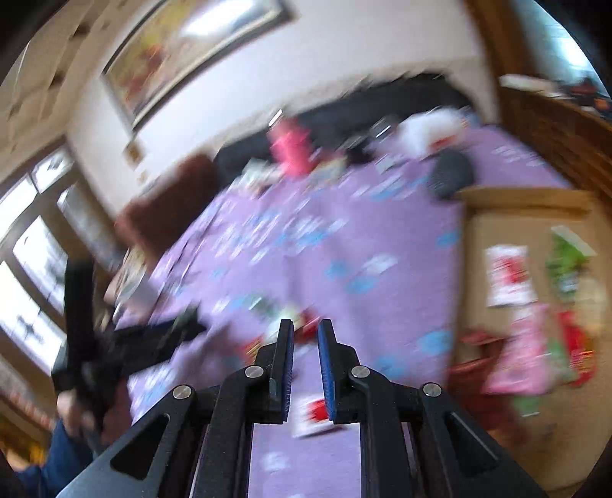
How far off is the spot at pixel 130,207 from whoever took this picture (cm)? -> ~113.1 centimeters
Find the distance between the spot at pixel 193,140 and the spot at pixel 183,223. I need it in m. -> ~0.864 meters
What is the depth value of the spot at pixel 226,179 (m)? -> ~1.621 meters
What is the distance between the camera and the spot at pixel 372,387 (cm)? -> ~6.7 centimeters
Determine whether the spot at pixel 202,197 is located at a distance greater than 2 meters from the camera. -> no
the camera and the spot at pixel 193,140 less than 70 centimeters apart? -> no
